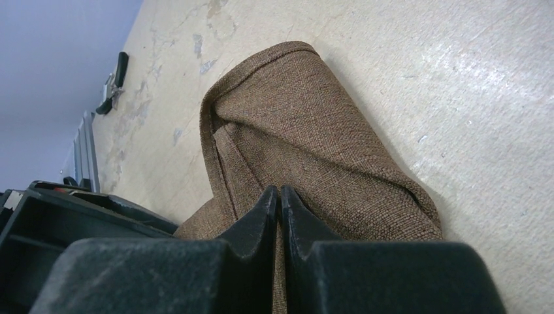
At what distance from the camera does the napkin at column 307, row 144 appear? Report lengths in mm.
Roughly 132 millimeters.

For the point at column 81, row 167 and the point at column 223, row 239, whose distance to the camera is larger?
Farther: the point at column 81, row 167

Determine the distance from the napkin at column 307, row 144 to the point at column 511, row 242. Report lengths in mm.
Around 82 millimeters, point to point.

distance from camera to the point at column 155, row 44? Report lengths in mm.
The depth is 378 millimeters.

